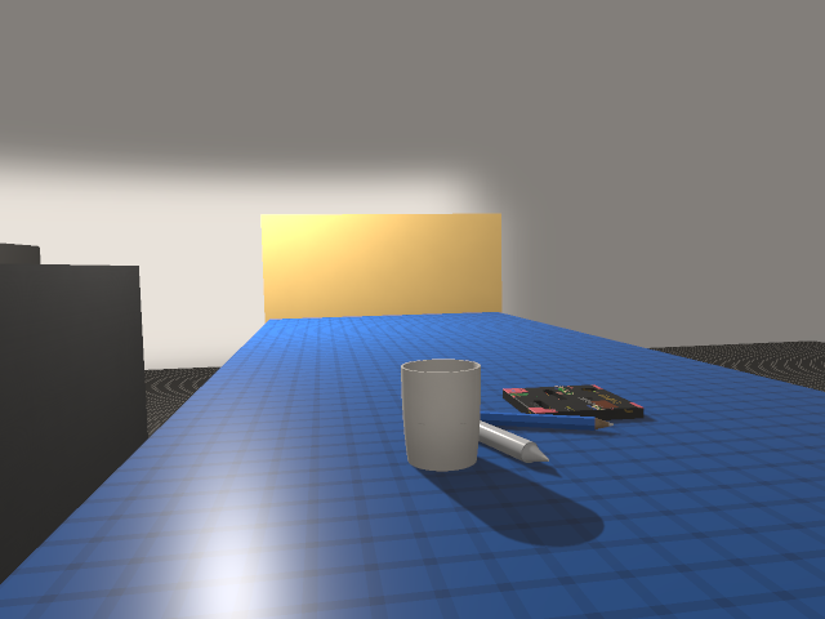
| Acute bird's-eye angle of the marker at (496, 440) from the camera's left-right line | 63° |
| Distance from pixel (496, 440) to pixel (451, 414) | 5.3 cm |
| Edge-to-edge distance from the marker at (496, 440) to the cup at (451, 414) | 1.4 cm |
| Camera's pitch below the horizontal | 4° |
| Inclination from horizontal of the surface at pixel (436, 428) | 87° |
